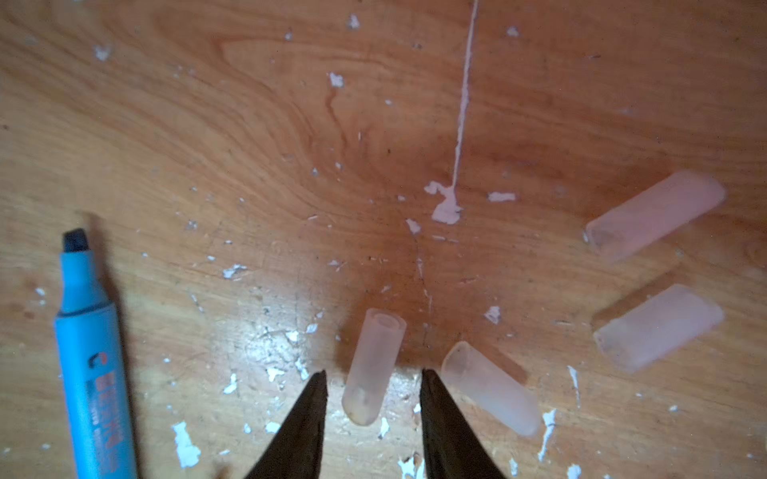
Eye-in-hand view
With respect to the fingers, the uncapped blue pen is located on the left.
The z-distance from the camera to the uncapped blue pen is 94 millimetres.
The separation between the fingertips and the translucent pen cap measures 14 millimetres.
